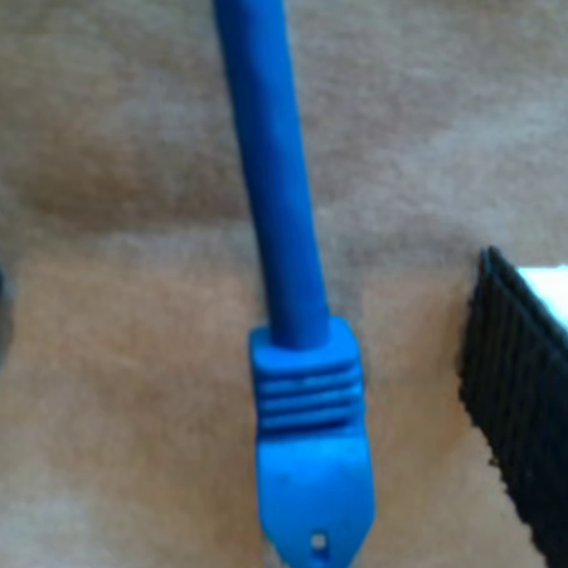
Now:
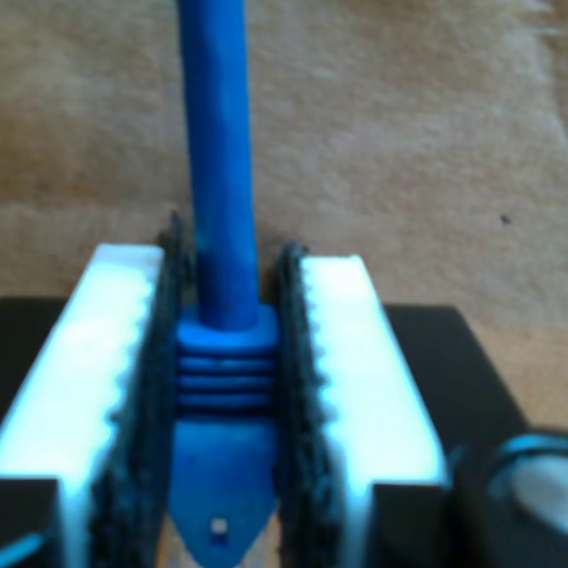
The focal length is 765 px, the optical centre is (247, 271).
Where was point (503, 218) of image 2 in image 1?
out of view
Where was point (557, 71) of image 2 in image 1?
out of view
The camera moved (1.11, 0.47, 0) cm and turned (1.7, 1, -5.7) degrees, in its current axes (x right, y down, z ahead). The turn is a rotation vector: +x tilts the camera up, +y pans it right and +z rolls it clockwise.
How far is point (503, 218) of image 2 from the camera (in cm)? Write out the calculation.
In image 1: out of view, so can't triangulate
Depth ≈ 9.2 cm
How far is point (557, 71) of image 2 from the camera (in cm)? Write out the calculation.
In image 1: out of view, so can't triangulate
Depth ≈ 8.6 cm
